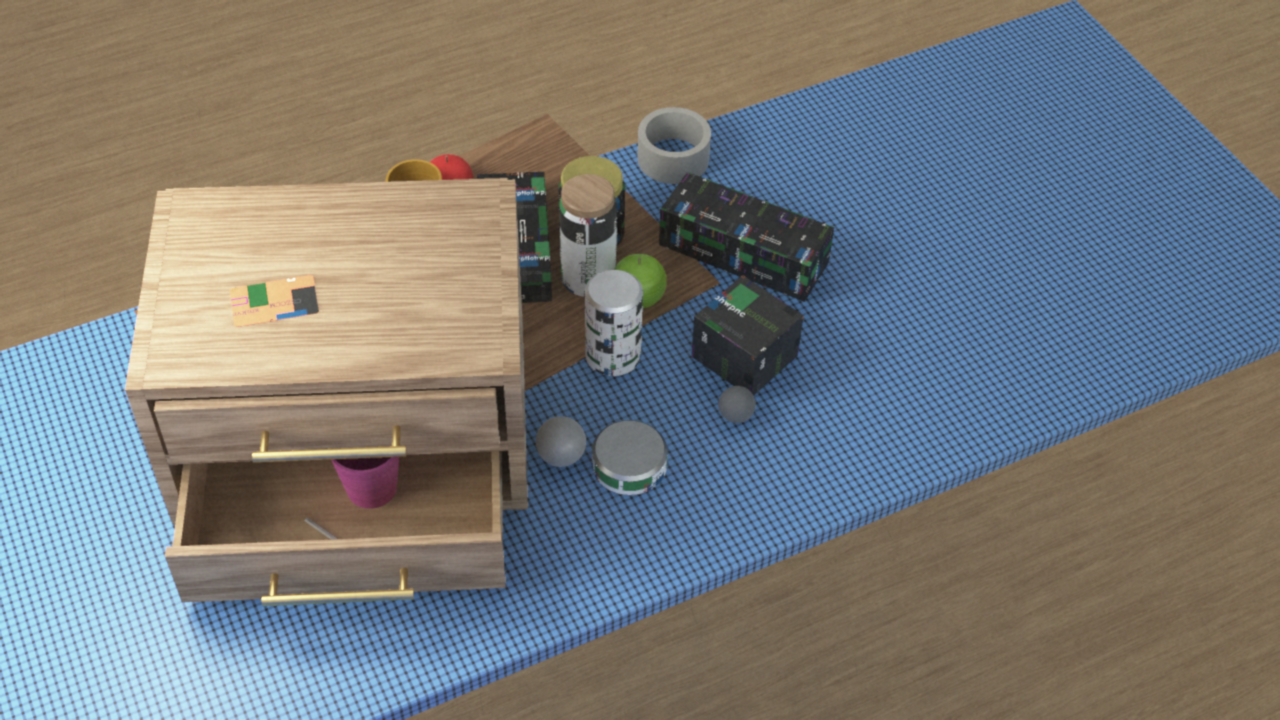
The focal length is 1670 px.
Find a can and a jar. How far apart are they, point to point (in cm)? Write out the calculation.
Can: pixel (629, 457), depth ≈ 186.3 cm
Jar: pixel (587, 230), depth ≈ 195.8 cm
Gap in the image plane ≈ 26.5 cm
Depth gap = 195.8 - 186.3 = 9.5 cm
Distance = √(gap in the image plane² + depth gap²) = √(26.5² + 9.5²) = 28.2 cm
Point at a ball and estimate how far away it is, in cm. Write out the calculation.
Location: (560, 441)
Edges: (561, 416), (561, 466)
Size in the image = 466 - 416 = 50 px
Real size ≈ 5.6 cm
Distance from the camera = focal length · real size / size in the image = 1670 · 5.6 / 50 = 187.0 cm
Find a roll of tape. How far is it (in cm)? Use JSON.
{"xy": [673, 129], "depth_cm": 222.8}
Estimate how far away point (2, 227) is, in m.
3.364
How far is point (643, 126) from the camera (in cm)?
218.5
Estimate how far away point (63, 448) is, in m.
1.898
